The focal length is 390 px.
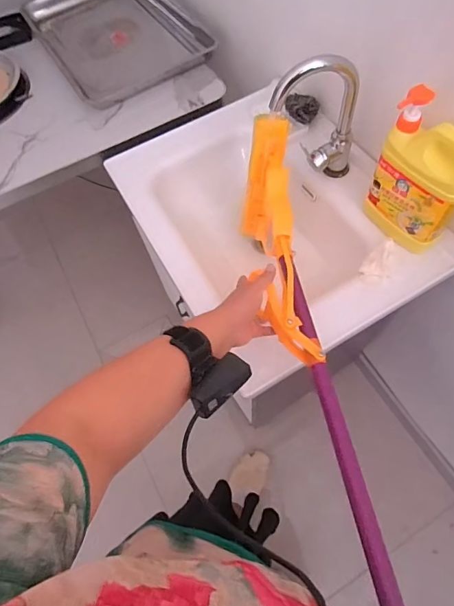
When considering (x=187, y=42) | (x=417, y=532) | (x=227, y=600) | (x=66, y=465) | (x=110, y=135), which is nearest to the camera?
(x=227, y=600)

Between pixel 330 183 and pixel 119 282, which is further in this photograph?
pixel 119 282

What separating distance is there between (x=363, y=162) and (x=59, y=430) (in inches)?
28.40

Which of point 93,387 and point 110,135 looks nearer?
point 93,387

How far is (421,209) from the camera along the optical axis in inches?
24.79

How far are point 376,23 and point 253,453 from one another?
1.157 m

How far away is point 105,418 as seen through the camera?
0.343m

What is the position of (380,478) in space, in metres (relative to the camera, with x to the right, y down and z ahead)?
(0.492, 0.561, 1.318)

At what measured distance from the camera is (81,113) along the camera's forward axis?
3.141ft

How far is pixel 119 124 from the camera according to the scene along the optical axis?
3.082ft

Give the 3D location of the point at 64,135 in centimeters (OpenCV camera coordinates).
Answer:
(-40.0, -41.2, 93.5)

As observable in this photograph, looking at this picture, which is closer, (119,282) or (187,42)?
(187,42)

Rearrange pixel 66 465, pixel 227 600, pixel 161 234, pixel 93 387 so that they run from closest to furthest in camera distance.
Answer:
pixel 227 600 < pixel 66 465 < pixel 93 387 < pixel 161 234

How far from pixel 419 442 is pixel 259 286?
39.57 inches

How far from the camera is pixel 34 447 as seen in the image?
0.916ft

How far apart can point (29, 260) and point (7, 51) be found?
0.869 m

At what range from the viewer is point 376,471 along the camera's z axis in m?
1.323

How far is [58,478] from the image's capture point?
0.841ft

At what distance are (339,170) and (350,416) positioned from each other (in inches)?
34.21

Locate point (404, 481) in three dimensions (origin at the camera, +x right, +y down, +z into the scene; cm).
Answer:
(55.4, 55.4, 127.9)

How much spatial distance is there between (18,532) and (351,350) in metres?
1.213

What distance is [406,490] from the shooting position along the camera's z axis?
4.182 feet

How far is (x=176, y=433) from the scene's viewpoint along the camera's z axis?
1.193 metres
